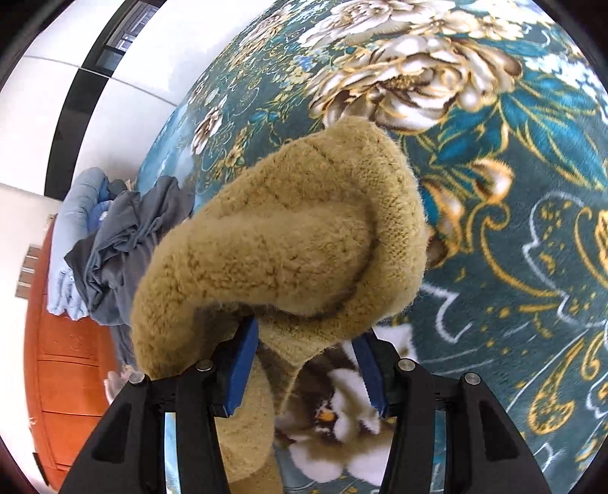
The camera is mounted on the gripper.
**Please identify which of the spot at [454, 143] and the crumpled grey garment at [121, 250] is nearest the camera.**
spot at [454, 143]

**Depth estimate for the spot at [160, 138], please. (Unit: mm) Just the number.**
965

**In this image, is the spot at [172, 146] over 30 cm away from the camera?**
Yes

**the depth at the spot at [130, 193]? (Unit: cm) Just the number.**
36.7

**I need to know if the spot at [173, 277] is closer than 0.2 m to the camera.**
Yes

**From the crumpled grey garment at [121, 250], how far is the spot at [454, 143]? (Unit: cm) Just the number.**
47.2

